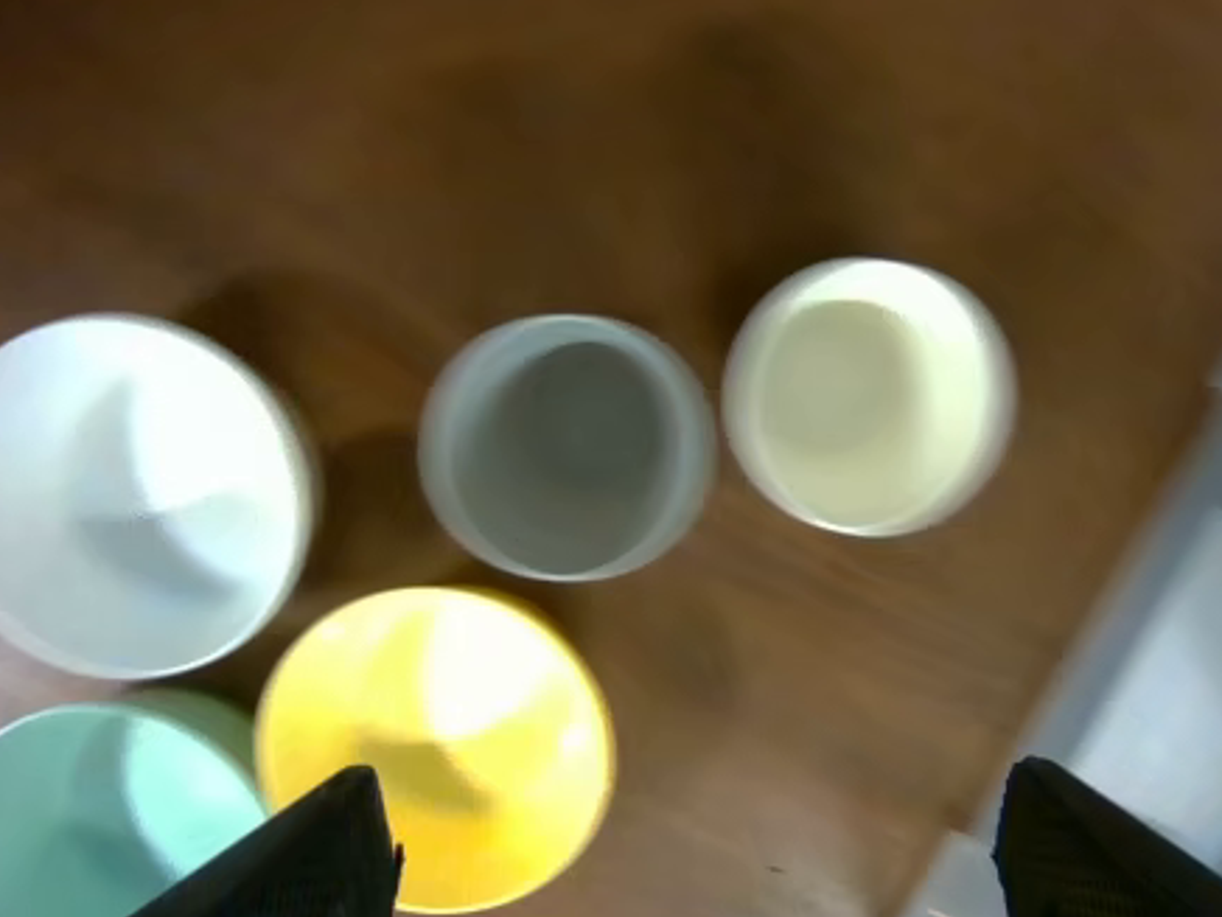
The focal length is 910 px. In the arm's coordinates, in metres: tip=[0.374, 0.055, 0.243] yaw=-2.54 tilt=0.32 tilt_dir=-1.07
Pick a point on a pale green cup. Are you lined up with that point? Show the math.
Pale green cup: at (102, 795)
Spot straight below the gripper: (683, 512)
Error right in the picture ≈ -0.230 m
Error up in the picture ≈ -0.127 m
Picture right, in the arm's axes = (cos(yaw), sin(yaw)) = (cos(-2.54), sin(-2.54)) = (-0.824, -0.566)
Picture up, in the arm's axes = (-sin(yaw), cos(yaw)) = (0.566, -0.824)
Move = error right × picture right + error up × picture up = -0.230 × (-0.824, -0.566) + (-0.127) × (0.566, -0.824) = (0.118, 0.235) m
Target = tip + move = (0.374, 0.055) + (0.118, 0.235) = (0.492, 0.290) m
Distance to move = √(0.118² + 0.235²) = 0.263 m
Lined up (within 0.02 m)? 0.263 ≥ 0.02, so no
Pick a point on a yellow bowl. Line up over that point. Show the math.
Yellow bowl: at (433, 685)
Spot straight below the gripper: (683, 512)
Error right in the picture ≈ -0.097 m
Error up in the picture ≈ -0.081 m
Picture right, in the arm's axes = (cos(yaw), sin(yaw)) = (cos(-2.54), sin(-2.54)) = (-0.824, -0.566)
Picture up, in the arm's axes = (-sin(yaw), cos(yaw)) = (0.566, -0.824)
Move = error right × picture right + error up × picture up = -0.097 × (-0.824, -0.566) + (-0.081) × (0.566, -0.824) = (0.034, 0.122) m
Target = tip + move = (0.374, 0.055) + (0.034, 0.122) = (0.408, 0.177) m
Distance to move = √(0.034² + 0.122²) = 0.127 m
Lined up before moving (within 0.02 m)? 0.127 ≥ 0.02, so no
